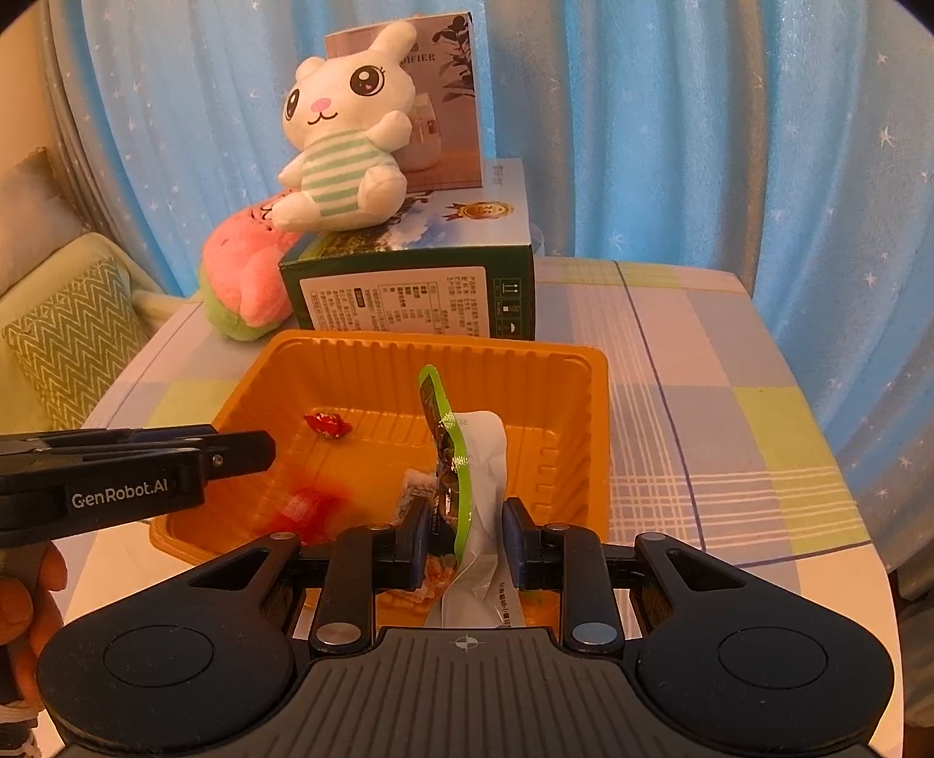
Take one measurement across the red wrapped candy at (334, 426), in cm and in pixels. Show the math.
Real span ≈ 3.8 cm
Endpoints: (306, 423), (352, 428)
Span in pixels = √((352 - 306)² + (428 - 423)²) = 46 px
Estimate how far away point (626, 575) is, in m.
0.085
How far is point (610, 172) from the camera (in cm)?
53.5
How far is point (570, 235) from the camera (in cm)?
54.2
